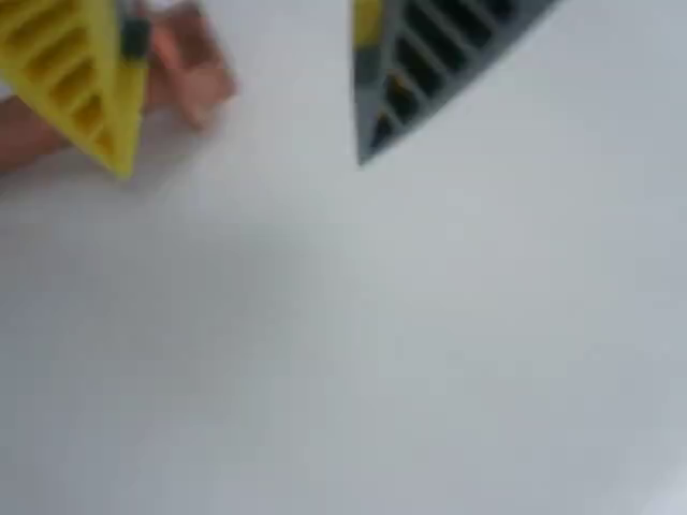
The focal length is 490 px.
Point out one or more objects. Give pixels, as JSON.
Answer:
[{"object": "bolt", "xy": [184, 77]}]

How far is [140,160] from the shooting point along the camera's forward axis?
0.467 ft
